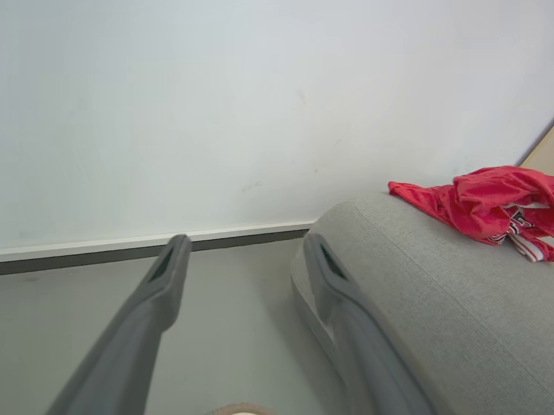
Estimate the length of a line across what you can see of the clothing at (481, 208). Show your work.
Physical size ≈ 11.9 cm
Opposite edges: (473, 239), (493, 167)
Size in pixels = sqrt((493 - 473)^2 + (239 - 167)^2) = 75 px
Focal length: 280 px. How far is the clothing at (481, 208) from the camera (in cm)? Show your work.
Depth = focal length * physical size / size in pixels = 280 * 11.9 / 75 = 44.4 cm
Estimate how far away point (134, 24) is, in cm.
41.4
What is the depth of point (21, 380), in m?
0.446
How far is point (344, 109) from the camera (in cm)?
68.4
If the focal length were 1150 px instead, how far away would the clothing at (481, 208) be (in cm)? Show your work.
Depth = focal length * physical size / size in pixels = 1150 * 11.9 / 75 = 182.5 cm
